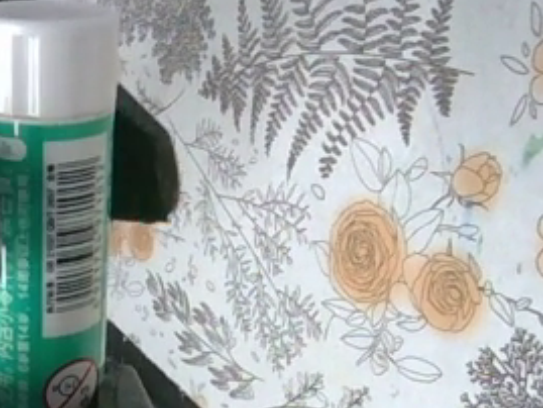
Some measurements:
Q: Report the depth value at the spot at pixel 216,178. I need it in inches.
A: 17.0 inches
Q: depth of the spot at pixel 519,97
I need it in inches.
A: 11.8 inches
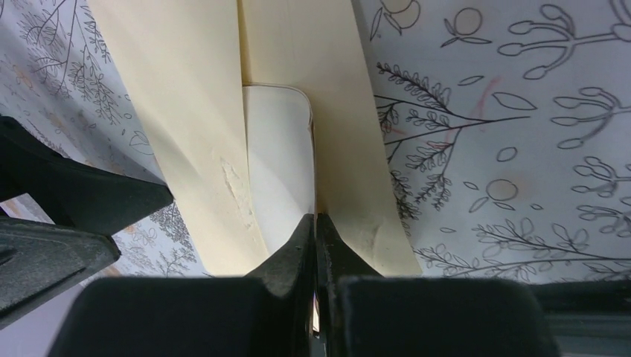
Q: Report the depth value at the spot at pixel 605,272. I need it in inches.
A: 4.2 inches
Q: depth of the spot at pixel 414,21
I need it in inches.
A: 3.5 inches
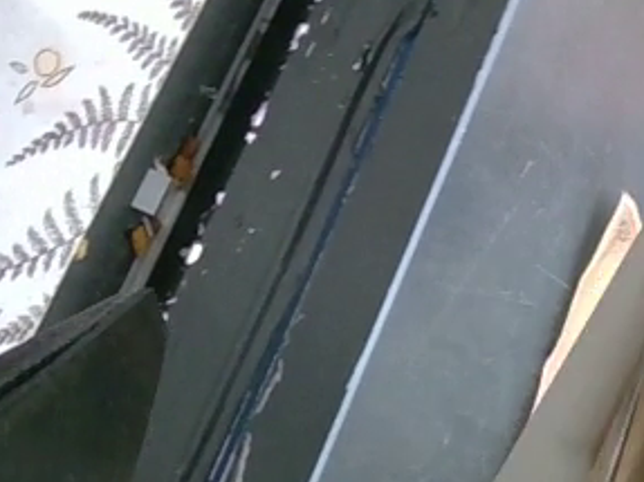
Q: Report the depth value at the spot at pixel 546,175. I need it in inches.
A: 20.7 inches
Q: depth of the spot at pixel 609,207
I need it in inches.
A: 24.6 inches
